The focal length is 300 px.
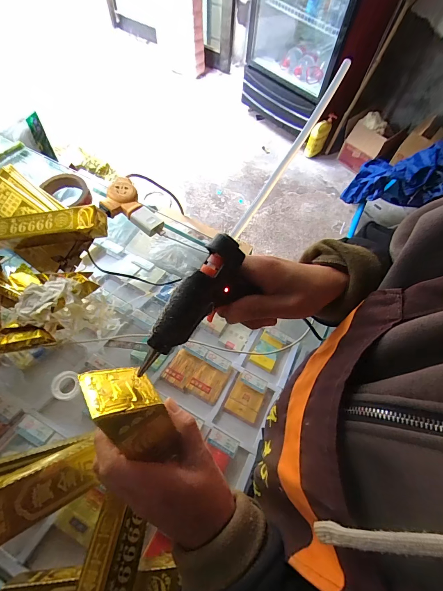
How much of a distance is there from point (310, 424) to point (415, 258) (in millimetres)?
168

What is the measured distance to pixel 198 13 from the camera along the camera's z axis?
1718mm

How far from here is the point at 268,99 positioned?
5.755 feet

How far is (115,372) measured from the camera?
0.229m

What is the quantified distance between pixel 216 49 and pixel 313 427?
2534 millimetres

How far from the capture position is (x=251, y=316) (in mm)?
257

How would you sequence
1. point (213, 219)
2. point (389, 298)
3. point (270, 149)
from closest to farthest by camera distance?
point (389, 298)
point (213, 219)
point (270, 149)

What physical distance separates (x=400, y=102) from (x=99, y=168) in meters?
1.730

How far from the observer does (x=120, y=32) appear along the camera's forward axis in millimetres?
2018

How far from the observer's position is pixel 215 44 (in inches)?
78.75

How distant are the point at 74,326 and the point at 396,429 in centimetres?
47.4

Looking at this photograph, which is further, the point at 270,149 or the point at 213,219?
the point at 270,149

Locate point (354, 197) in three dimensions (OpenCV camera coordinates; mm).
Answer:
(686, -508, 1556)

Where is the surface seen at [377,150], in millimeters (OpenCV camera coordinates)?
(896, -835, 1729)

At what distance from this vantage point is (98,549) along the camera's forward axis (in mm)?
318

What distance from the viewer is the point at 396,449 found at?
17.8 cm

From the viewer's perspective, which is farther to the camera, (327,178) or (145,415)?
(327,178)

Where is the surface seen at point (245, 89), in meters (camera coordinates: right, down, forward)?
(0.154, -1.298, 1.900)

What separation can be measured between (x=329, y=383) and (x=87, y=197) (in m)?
0.594

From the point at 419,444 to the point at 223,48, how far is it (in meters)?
2.601

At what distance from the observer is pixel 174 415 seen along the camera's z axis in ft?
0.847

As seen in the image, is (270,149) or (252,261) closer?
(252,261)

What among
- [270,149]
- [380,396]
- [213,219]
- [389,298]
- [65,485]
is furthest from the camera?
[270,149]
